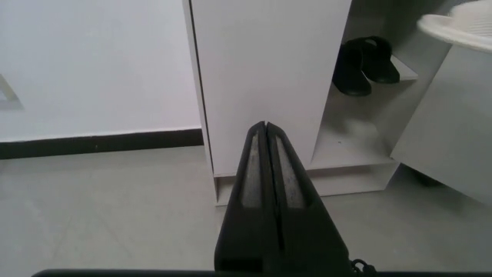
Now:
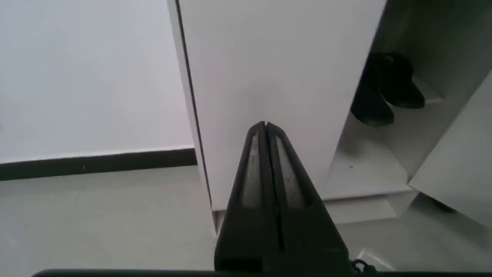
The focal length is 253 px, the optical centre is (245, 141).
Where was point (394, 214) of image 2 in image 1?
[379, 186]
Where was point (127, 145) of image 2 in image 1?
[136, 125]
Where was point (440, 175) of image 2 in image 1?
[415, 144]
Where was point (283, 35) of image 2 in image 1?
[274, 12]
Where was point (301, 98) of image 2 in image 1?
[291, 69]
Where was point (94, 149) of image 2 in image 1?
[106, 129]
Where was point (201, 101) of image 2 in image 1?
[208, 69]
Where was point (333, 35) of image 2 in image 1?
[315, 13]
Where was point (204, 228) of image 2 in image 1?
[207, 199]
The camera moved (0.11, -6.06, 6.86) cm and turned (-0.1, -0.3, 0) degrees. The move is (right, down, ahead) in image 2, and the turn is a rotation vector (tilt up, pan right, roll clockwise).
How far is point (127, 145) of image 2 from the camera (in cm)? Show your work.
Match in image 1: (136, 125)
Lens distortion: small
Corrected for the turn = (136, 125) rotated by (0.1, 0.3, 0) degrees = (138, 125)
Disparity in y = 125 - 145 = -20 px
Pixels from centre = 125 - 141 = -16 px
Depth = (focal length * move down - pixels from centre * move ahead) / disparity = (253 * (-6.06) - (-16) * 6.86) / (-20) = (-1533.18 - (-109.76)) / (-20) = -1423.42 / (-20) = 71.2 cm
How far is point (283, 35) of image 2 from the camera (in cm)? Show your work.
Match in image 1: (274, 12)
Lens distortion: small
Corrected for the turn = (274, 12) rotated by (0.1, 0.3, 0) degrees = (275, 11)
Disparity in y = 11 - 35 = -24 px
Pixels from centre = 11 - 141 = -130 px
Depth = (focal length * move down - pixels from centre * move ahead) / disparity = (253 * (-6.06) - (-130) * 6.86) / (-24) = (-1533.18 - (-891.8)) / (-24) = -641.38 / (-24) = 26.7 cm
